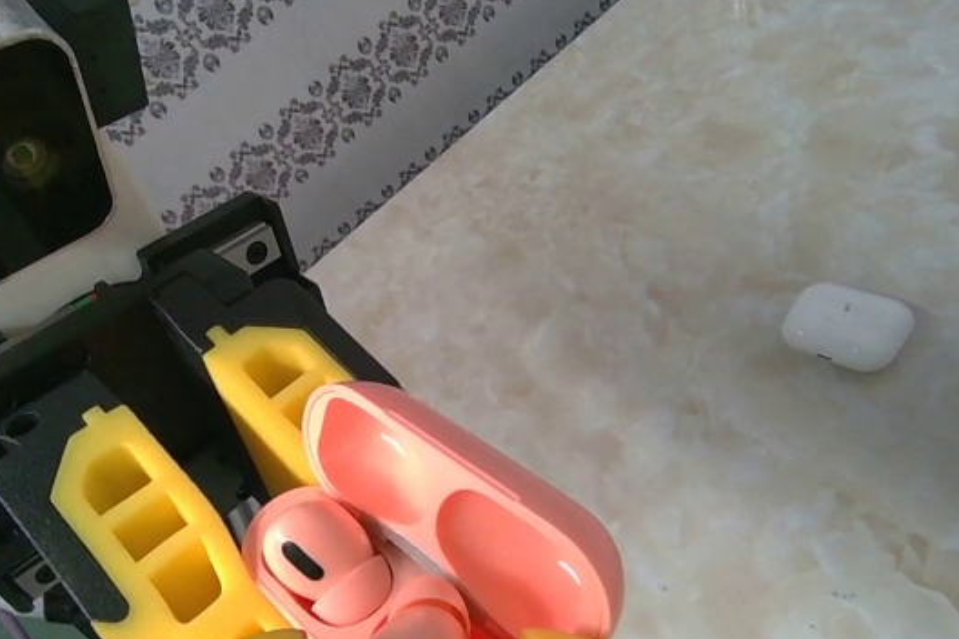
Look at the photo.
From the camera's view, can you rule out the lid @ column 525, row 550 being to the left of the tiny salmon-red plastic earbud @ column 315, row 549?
yes
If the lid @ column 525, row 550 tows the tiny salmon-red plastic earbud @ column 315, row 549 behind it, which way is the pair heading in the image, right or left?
right
